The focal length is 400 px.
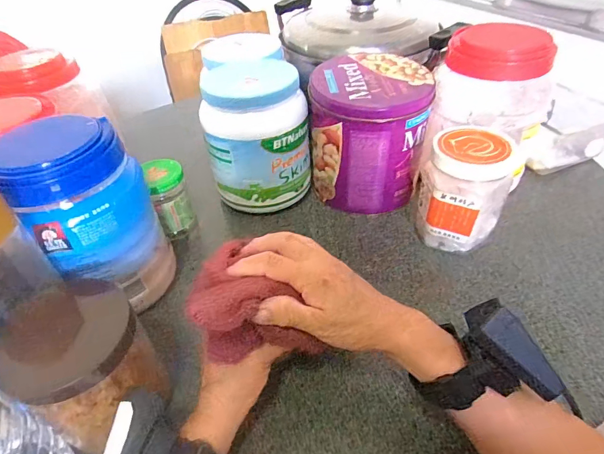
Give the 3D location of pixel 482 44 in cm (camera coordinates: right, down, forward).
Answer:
(20.9, -21.1, 47.3)

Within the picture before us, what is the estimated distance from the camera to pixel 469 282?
45.7 centimetres

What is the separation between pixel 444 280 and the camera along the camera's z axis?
1.504ft

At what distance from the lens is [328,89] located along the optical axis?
1.571 ft

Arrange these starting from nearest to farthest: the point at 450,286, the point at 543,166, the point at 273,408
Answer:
the point at 273,408
the point at 450,286
the point at 543,166

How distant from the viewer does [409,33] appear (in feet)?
1.961

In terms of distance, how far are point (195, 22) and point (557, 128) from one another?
0.966m

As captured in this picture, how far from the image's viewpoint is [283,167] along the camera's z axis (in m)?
0.507

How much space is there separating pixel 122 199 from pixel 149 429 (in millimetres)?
212

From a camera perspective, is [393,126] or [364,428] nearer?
[364,428]

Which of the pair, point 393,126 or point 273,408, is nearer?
point 273,408

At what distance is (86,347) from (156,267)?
0.105 m

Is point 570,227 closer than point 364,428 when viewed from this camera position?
No

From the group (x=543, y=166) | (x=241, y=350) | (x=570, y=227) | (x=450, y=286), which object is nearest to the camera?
(x=241, y=350)

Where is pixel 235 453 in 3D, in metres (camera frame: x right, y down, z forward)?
(-0.057, 0.192, 0.330)

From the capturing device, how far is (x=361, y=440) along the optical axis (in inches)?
13.24

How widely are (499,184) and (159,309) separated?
40.5 cm

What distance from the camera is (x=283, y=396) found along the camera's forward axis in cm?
36.6

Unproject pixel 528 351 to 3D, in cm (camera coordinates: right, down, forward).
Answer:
(15.0, 8.3, 26.7)

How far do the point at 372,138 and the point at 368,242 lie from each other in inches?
5.03

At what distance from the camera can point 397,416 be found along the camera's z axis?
34.9 centimetres

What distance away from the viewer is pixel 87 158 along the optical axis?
359mm

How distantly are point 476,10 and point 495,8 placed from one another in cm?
8.7
